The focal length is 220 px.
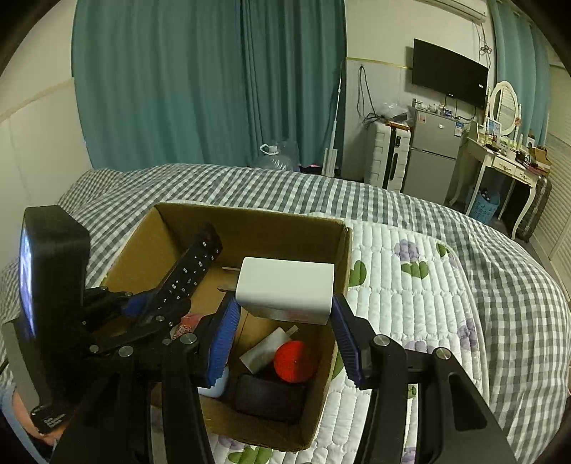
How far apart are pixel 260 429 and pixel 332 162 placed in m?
2.000

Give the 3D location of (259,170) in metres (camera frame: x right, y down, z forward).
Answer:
(-0.059, -0.162, 0.493)

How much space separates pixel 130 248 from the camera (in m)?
0.200

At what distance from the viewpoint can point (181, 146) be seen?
3.979 ft

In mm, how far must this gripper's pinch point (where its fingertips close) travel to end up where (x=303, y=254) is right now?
115

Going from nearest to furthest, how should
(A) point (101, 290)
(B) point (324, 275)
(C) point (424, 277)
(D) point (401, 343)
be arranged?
(B) point (324, 275) → (A) point (101, 290) → (D) point (401, 343) → (C) point (424, 277)

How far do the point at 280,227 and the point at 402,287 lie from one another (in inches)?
7.03

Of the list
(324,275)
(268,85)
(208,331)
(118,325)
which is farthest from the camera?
(268,85)

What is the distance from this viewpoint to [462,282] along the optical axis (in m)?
0.232

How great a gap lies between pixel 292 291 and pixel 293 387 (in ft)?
0.421

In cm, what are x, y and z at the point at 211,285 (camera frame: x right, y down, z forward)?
(-10.1, 6.2, 28.4)

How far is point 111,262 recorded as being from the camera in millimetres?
281

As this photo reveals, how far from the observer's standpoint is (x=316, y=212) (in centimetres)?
36.4

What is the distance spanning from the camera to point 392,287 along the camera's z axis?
0.259 metres

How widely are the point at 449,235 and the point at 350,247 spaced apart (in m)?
0.268

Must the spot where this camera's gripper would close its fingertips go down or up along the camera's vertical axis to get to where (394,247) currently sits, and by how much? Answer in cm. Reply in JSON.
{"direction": "up", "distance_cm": 2.6}

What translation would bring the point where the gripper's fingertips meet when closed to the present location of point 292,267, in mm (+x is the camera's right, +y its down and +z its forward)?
(3, -22, -13)

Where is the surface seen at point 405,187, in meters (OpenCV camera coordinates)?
(0.953, -0.410, 1.521)

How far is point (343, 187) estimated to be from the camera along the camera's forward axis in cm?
42.0

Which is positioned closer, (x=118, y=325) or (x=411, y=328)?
(x=118, y=325)

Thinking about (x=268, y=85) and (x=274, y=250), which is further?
(x=268, y=85)

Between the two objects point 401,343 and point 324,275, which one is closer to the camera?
point 324,275

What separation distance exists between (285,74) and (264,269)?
2139 mm

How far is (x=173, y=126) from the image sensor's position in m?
1.097

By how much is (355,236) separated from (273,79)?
2013 millimetres

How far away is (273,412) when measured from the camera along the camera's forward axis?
0.512 ft

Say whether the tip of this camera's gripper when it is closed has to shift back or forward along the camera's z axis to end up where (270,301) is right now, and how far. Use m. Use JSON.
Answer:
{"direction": "back", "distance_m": 0.020}
